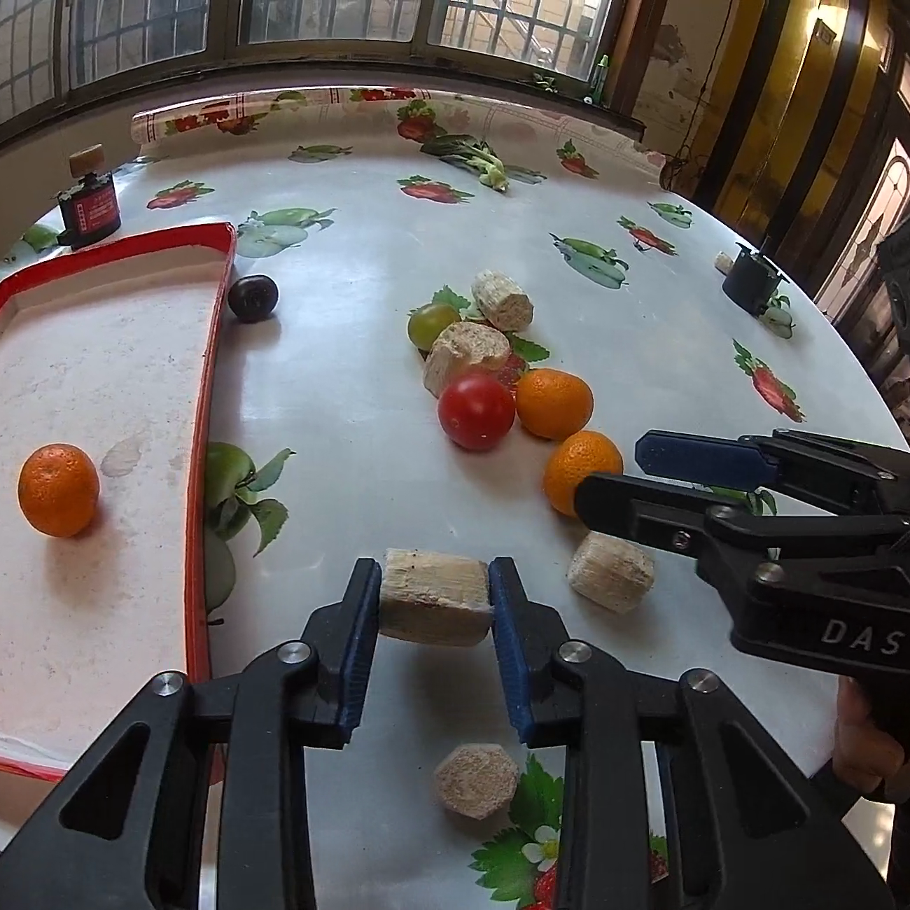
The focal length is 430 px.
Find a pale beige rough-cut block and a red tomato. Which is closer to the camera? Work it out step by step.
Pale beige rough-cut block: at (432, 595), depth ≈ 10.7 cm
Red tomato: at (475, 406), depth ≈ 17.0 cm
Comparison: 10.7 < 17.0
Closer: pale beige rough-cut block
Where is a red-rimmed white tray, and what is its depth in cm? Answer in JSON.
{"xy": [94, 348], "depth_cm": 18.5}
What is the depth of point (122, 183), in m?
0.350
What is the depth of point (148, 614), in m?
0.119
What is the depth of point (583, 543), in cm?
15.4
